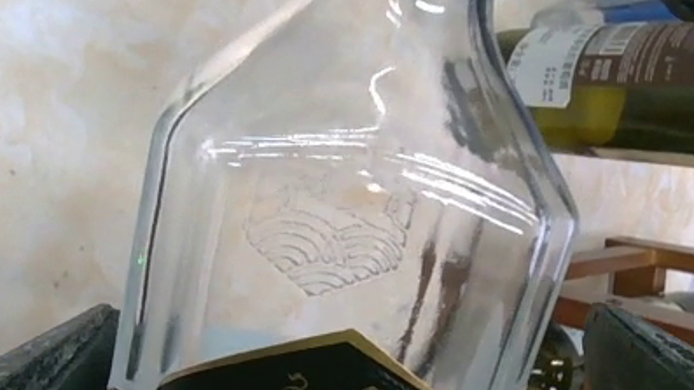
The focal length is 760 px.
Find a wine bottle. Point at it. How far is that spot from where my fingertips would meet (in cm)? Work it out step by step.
Where the fingertips would meet: pixel (356, 333), depth: about 14.9 cm
Wine bottle: pixel (682, 93), depth: about 35.5 cm
Ahead = object depth - fingertip depth = 35.5 - 14.9 = 20.6 cm
Right of the fingertips: about 14.8 cm
Down from the fingertips: about -8.4 cm
Total distance = sqrt(ahead^2 + right^2 + down^2) = sqrt(20.6^2 + 14.8^2 + (-8.4)^2) = 26.7 cm
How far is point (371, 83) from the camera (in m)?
0.11
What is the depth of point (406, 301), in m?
0.11
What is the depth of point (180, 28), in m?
0.34
